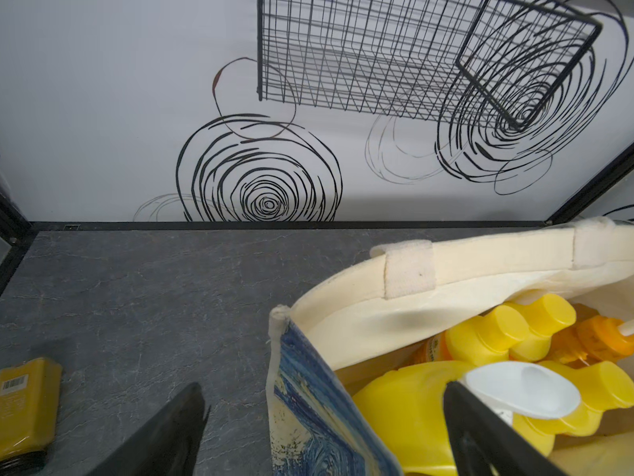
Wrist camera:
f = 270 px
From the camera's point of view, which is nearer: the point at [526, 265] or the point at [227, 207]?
point at [526, 265]
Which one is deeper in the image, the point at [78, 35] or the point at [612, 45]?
point at [612, 45]
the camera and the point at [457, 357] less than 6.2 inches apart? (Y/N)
N
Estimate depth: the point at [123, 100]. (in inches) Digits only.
15.0
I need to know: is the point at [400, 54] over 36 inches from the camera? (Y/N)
N
